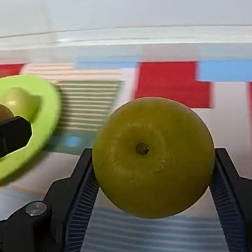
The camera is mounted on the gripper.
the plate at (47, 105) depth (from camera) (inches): 15
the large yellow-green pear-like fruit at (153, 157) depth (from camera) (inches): 4
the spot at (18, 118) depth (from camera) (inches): 6
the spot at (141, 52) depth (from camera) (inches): 16
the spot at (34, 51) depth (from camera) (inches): 18
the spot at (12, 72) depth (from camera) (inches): 18
